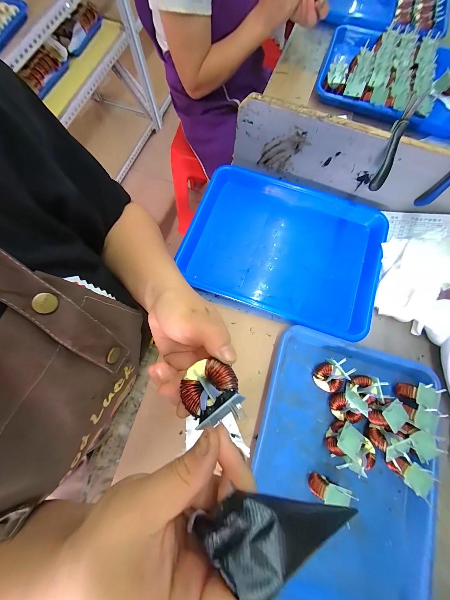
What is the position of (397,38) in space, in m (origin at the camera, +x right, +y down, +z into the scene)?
(0.380, -0.578, 0.471)

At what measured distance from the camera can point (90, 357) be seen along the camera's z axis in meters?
0.19

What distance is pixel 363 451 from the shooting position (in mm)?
297

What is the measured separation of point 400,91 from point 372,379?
1.873 ft

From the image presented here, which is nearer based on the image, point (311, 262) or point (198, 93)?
point (311, 262)

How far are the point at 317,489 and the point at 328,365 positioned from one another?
15.7 centimetres

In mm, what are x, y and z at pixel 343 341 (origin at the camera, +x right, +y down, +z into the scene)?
(180, 64, 325)

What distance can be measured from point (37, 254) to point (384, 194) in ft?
1.65

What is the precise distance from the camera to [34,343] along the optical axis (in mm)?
164

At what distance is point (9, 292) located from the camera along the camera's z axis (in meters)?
0.15

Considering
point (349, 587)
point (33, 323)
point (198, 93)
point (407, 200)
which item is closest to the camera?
point (33, 323)

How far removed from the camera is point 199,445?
0.398 feet

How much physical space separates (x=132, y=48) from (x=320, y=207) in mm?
1376

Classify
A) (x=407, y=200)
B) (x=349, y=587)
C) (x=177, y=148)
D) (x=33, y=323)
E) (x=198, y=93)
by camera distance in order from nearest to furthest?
(x=33, y=323) < (x=349, y=587) < (x=407, y=200) < (x=198, y=93) < (x=177, y=148)

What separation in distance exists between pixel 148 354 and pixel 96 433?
5.13 inches

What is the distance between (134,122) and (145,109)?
0.409 ft

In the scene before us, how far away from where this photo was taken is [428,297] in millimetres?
341

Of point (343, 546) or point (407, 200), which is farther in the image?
point (407, 200)

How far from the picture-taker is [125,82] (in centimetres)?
118.3

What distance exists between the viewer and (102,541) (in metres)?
0.10

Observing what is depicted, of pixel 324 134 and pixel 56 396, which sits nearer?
pixel 56 396

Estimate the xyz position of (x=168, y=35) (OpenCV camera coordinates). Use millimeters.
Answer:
(-126, -586, 473)

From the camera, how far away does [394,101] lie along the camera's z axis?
44.1 centimetres
